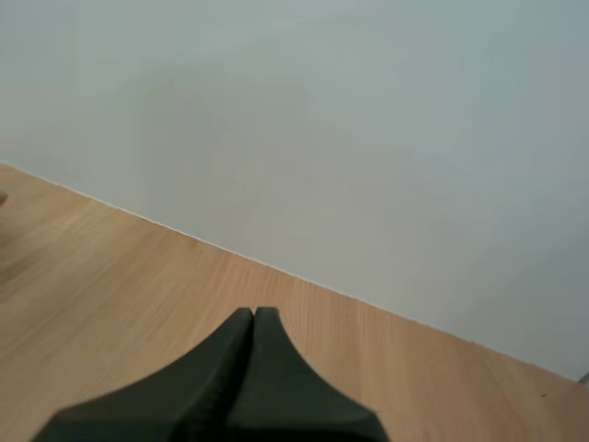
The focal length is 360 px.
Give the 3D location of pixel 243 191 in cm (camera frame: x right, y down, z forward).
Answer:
(-6.1, -3.7, 40.5)

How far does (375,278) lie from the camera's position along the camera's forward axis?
436 mm

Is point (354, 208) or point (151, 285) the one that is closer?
point (151, 285)

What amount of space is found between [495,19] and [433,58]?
56 mm

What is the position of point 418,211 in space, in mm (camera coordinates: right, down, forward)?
(134, -15, 393)

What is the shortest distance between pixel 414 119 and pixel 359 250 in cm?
15.9

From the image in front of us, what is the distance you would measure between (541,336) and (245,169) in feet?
1.39

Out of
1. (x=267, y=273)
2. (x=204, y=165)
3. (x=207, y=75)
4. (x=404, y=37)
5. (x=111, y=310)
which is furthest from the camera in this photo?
(x=267, y=273)

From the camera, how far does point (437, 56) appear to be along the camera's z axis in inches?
12.76

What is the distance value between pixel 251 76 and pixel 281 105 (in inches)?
1.55

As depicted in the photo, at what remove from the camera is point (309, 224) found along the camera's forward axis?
0.41 meters

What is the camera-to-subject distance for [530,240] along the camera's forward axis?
0.40 m

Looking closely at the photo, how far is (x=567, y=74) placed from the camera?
1.048ft

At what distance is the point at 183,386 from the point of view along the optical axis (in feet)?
0.20

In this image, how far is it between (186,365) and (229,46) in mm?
337

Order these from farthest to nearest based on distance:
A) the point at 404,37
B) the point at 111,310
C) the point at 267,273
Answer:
the point at 267,273 > the point at 404,37 > the point at 111,310

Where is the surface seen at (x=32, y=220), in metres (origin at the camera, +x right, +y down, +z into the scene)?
(-0.268, -0.004, 0.359)

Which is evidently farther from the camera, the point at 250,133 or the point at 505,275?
the point at 505,275

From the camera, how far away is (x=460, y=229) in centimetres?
39.7

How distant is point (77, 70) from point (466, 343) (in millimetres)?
550

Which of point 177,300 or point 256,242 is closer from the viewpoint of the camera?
point 177,300

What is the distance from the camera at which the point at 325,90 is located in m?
0.35

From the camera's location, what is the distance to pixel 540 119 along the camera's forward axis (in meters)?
0.34
